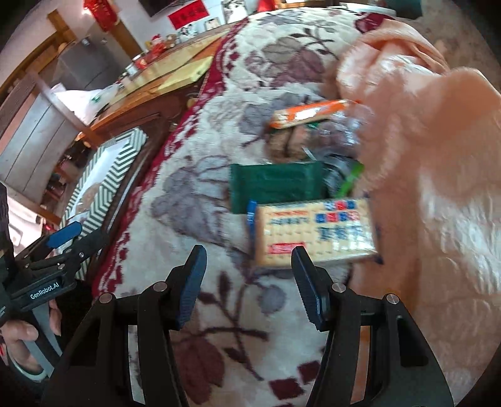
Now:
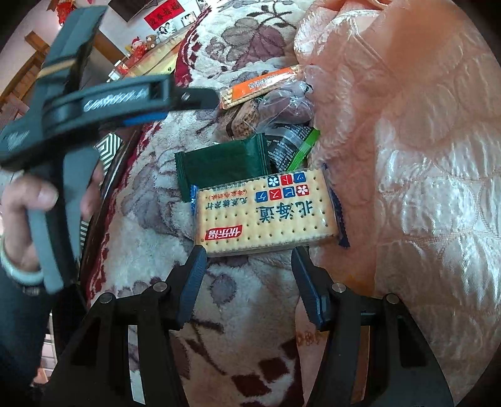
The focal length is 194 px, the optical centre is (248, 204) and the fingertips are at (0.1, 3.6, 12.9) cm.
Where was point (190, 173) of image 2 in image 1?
[245, 187]
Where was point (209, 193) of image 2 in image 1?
[270, 209]
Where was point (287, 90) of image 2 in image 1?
[340, 123]
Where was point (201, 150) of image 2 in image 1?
[260, 167]
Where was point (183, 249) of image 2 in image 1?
[230, 259]
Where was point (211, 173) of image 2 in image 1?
[269, 190]
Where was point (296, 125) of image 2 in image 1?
[346, 157]
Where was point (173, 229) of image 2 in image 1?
[221, 239]
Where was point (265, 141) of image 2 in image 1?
[322, 168]
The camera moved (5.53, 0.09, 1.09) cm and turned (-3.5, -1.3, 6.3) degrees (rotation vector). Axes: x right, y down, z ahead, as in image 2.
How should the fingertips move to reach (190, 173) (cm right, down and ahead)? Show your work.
Match in image 1: (245, 187)
Lens distortion: small
Without the rotation = (245, 187) rotated by (3.5, 1.3, -6.3) degrees = (247, 175)
Shift in x = 247 - 190 = 57 px
Pixels from centre = 247 - 248 = -1 px
Depth = (focal length * move right - pixels from centre * move ahead) / shift = (194 * 5.53 - (-1) * 1.09) / 57 = (1072.82 - (-1.09)) / 57 = 1073.91 / 57 = 18.8 cm
Right of the camera ≈ -5.9 cm
Down from the camera ≈ -3.2 cm
From the fingertips = (right, down, depth) - fingertips = (-5.9, -3.2, 18.8) - (0.1, 3.6, 12.9) = (-6.0, -6.8, 5.9) cm
If I closed now, would that point be between the fingertips? no
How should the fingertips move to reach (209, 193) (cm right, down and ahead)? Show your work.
Match in image 1: (270, 209)
Lens distortion: small
Without the rotation = (270, 209) rotated by (3.5, 1.3, -6.3) degrees = (274, 194)
Shift in x = 274 - 209 = 65 px
Pixels from centre = 274 - 248 = 26 px
Depth = (focal length * move right - pixels from centre * move ahead) / shift = (194 * 5.53 - 26 * 1.09) / 65 = (1072.82 - 28.34) / 65 = 1044.48 / 65 = 16.1 cm
Right of the camera = (x - centre x) * depth / focal length = (209 - 248) * 16.1 / 194 = -3.2 cm
Down from the camera = (y - centre y) * depth / focal length = (193 - 204) * 16.1 / 194 = -0.9 cm
From the fingertips = (right, down, depth) - fingertips = (-3.2, -0.9, 16.1) - (0.1, 3.6, 12.9) = (-3.3, -4.5, 3.2) cm
If I closed now, would that point be between the fingertips? no
